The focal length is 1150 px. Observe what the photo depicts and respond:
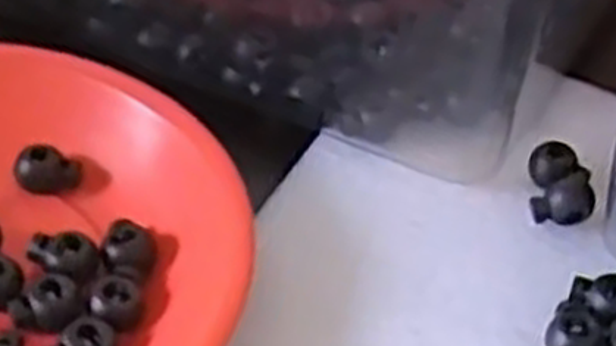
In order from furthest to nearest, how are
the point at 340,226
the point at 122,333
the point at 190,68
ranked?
the point at 190,68
the point at 340,226
the point at 122,333

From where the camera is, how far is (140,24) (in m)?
0.451

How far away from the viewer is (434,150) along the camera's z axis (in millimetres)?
423

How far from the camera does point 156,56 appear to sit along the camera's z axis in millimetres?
450

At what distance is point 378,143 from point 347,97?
2.1cm

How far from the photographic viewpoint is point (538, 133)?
0.428 meters

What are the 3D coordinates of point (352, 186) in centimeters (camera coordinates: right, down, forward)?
(1.6, 0.5, 41.3)

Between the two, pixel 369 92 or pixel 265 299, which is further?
pixel 369 92

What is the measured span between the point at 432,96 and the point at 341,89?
1.36 inches

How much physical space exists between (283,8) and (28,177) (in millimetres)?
121

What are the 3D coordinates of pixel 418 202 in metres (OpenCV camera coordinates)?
(0.039, 0.010, 0.409)

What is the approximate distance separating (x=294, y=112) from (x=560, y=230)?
107 mm

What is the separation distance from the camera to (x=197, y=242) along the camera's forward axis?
0.377 meters

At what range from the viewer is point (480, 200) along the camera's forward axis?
0.409 m

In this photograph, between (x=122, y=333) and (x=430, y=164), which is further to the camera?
(x=430, y=164)

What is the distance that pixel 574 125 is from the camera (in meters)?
0.432

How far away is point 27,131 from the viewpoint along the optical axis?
418 millimetres

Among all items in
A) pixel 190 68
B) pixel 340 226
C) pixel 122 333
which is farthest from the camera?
pixel 190 68

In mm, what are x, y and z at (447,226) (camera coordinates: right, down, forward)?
(49, 18, 402)

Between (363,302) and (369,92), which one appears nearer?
(363,302)

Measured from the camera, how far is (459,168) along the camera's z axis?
41.9cm

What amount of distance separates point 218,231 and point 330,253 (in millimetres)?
39

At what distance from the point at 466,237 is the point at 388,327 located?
52mm
